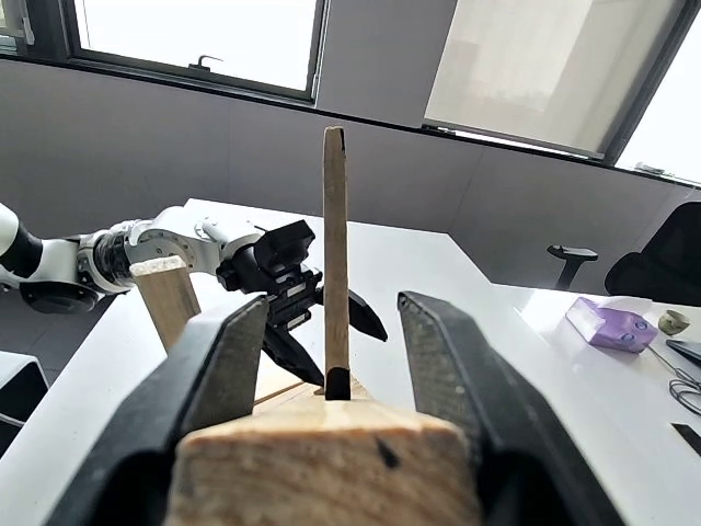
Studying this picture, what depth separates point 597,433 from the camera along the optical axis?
472mm

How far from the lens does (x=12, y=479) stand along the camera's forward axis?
300 millimetres

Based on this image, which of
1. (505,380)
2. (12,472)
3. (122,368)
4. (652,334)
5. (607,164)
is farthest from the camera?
(607,164)

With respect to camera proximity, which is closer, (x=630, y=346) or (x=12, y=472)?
(x=12, y=472)

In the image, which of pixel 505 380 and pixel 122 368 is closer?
pixel 505 380

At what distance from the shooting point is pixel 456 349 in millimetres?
69

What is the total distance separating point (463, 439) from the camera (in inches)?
2.38

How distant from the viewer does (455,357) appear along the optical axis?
6.8cm

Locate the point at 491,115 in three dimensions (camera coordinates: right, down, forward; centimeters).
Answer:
(61.9, -69.8, 140.2)

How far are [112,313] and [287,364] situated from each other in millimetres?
399

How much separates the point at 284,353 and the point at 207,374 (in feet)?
0.55

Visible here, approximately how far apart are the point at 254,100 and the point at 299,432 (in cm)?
134.8

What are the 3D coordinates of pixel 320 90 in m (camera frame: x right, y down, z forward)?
(-0.088, -0.697, 1.215)

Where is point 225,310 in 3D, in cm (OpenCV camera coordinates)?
(-3.0, 0.7, 8.5)

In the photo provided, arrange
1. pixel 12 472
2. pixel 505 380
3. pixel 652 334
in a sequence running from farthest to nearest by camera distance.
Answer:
pixel 652 334
pixel 12 472
pixel 505 380

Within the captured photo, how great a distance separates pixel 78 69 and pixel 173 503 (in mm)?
1523

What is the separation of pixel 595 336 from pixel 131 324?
0.82m

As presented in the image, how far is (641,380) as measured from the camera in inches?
23.15

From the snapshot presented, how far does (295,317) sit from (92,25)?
5.043 ft

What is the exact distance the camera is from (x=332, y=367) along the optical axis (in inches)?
4.46

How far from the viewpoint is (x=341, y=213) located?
119 millimetres

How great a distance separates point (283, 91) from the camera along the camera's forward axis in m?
1.27
